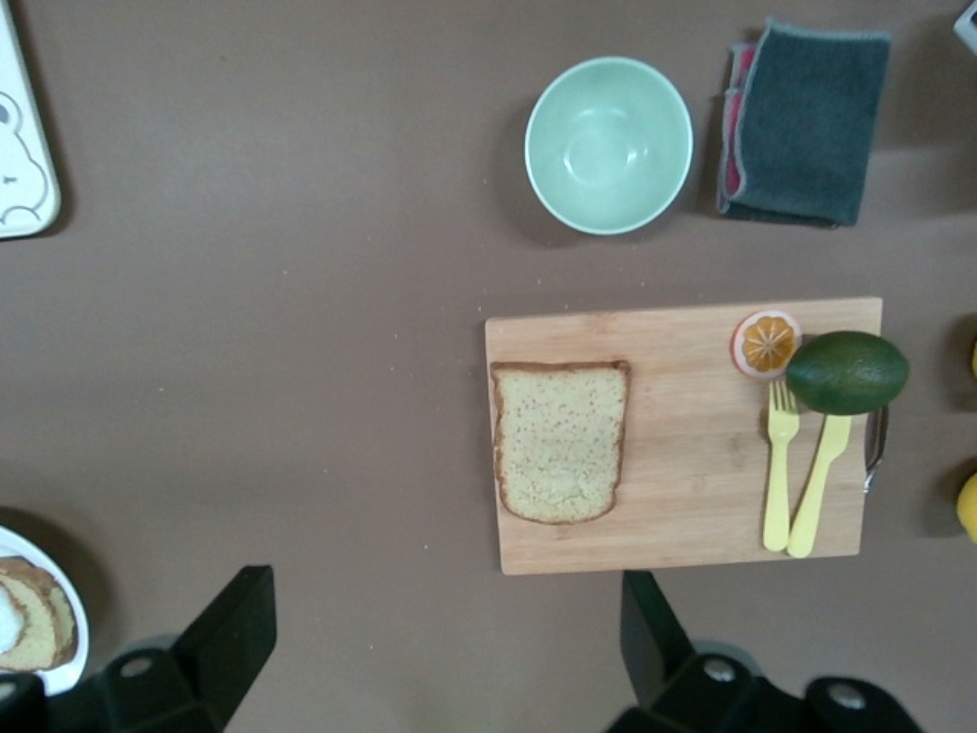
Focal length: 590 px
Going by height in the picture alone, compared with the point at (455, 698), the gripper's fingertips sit higher.
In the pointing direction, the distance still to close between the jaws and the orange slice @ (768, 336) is 33.0cm.
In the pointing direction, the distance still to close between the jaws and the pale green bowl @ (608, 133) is 31.4cm.
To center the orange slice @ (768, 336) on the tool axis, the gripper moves 24.3cm to the right and 4.9cm up.
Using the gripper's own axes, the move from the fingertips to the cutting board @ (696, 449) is 19.3cm to the right, 5.1cm down and 34.7cm forward.
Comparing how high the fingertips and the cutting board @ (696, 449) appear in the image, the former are lower.
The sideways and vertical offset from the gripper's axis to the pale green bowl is 10.3cm to the right and 20.6cm up.
